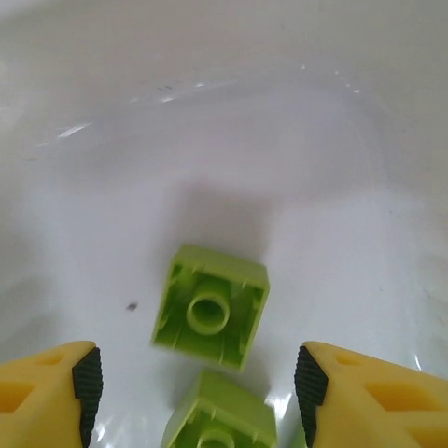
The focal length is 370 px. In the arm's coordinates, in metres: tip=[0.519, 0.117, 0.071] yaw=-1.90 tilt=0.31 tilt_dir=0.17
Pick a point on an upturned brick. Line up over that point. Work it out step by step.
Upturned brick: pixel (212, 308)
Where the gripper would land: (209, 316)
Offset right in the picture ~ 0.001 m
Offset up in the picture ~ 0.001 m
Picture right, in the arm's axes = (cos(yaw), sin(yaw)) = (cos(-1.90), sin(-1.90)) = (-0.323, -0.946)
Picture up, in the arm's axes = (-sin(yaw), cos(yaw)) = (0.946, -0.323)
Move = offset right * picture right + offset up * picture up = 0.001 * (-0.323, -0.946) + 0.001 * (0.946, -0.323) = (0.001, -0.001) m
Target = tip + move = (0.519, 0.117) + (0.001, -0.001) = (0.520, 0.116) m
Length of the move = sqrt(0.001**2 + (-0.001)**2) = 0.001 m
Lined up before moving (within 0.02 m)? 0.001 < 0.02, so yes
